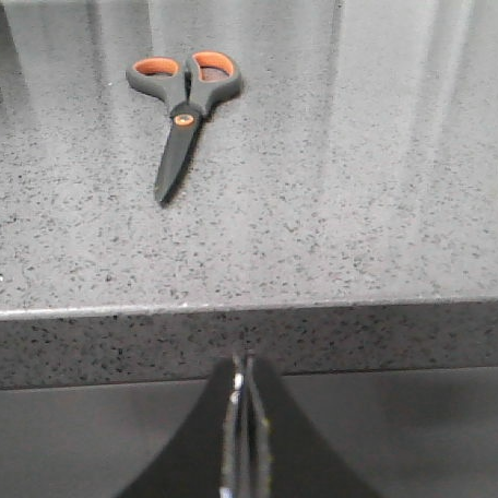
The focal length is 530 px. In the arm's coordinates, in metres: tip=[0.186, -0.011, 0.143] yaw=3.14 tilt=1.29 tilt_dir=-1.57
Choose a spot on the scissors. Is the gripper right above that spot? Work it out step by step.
Scissors: at (191, 86)
Spot straight below the gripper: (255, 494)
Error right in the picture: about -0.030 m
Error up in the picture: about 0.266 m
Picture right, in the arm's axes = (cos(yaw), sin(yaw)) = (cos(3.14), sin(3.14)) = (-1.000, 0.002)
Picture up, in the arm's axes = (-sin(yaw), cos(yaw)) = (-0.002, -1.000)
Move = error right * picture right + error up * picture up = -0.030 * (-1.000, 0.002) + 0.266 * (-0.002, -1.000) = (0.029, -0.266) m
Target = tip + move = (0.186, -0.011) + (0.029, -0.266) = (0.215, -0.277) m
Length of the move = sqrt(0.029^2 + (-0.266)^2) = 0.268 m
Lined up (within 0.02 m)? 0.268 >= 0.02, so no
